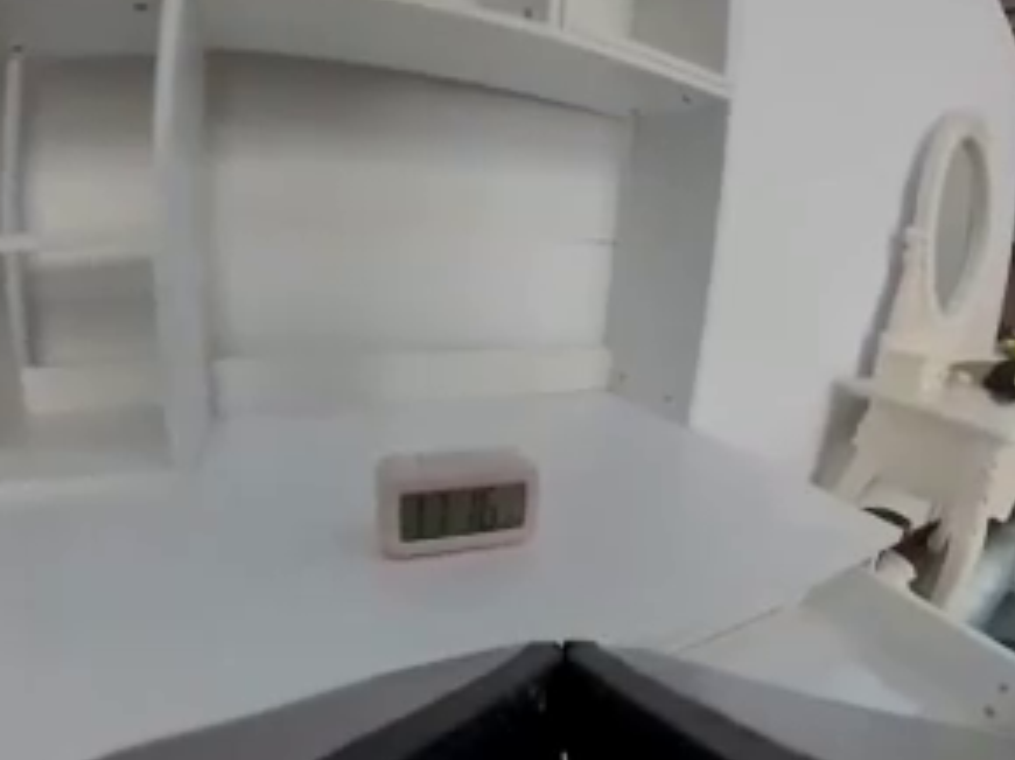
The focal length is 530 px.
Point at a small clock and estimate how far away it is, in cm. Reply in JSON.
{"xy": [435, 499], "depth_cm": 41.8}
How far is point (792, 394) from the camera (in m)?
1.284
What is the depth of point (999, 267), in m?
1.710
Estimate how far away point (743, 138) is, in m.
0.983
